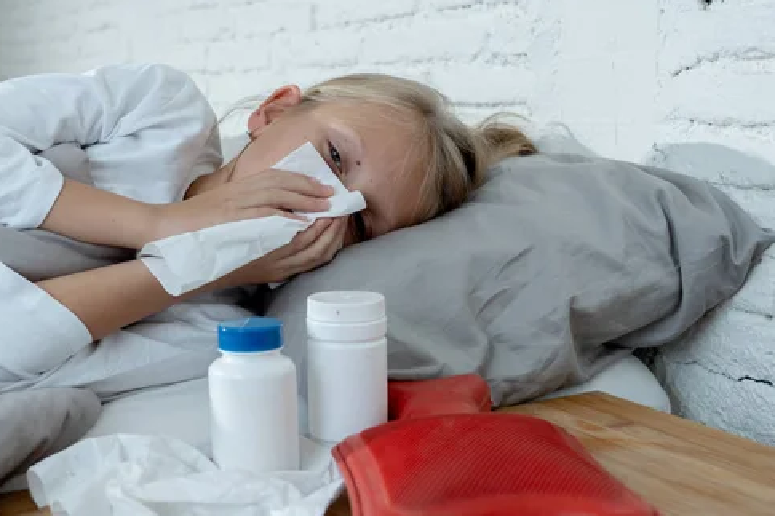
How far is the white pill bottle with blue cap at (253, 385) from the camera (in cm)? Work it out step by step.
Endpoints: (248, 317), (257, 472)
Physical size ≈ 11.5 cm
Size in pixels = √((257 - 248)² + (472 - 317)²) = 155 px
Focal length ≈ 970 px
Distance from the camera = focal length × physical size / size in pixels = 970 × 11.5 / 155 = 72.0 cm
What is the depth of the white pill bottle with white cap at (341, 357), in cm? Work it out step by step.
Endpoints: (340, 290), (342, 440)
Physical size ≈ 12.1 cm
Size in pixels = √((342 - 340)² + (440 - 290)²) = 150 px
Distance from the camera = focal length × physical size / size in pixels = 970 × 12.1 / 150 = 78.2 cm
